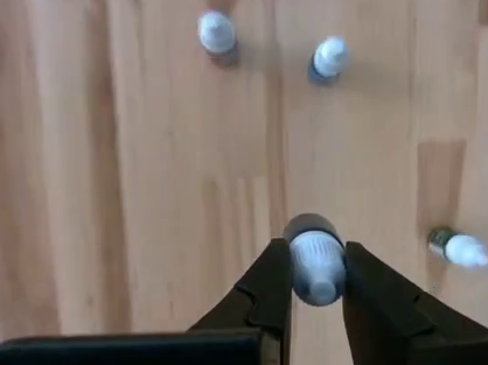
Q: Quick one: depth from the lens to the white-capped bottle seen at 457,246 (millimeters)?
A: 207 millimeters.
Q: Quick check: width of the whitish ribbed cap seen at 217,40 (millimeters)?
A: 17 millimeters.
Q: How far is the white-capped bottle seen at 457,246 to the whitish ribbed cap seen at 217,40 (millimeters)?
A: 165 millimeters.
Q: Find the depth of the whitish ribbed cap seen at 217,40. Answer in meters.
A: 0.181 meters.
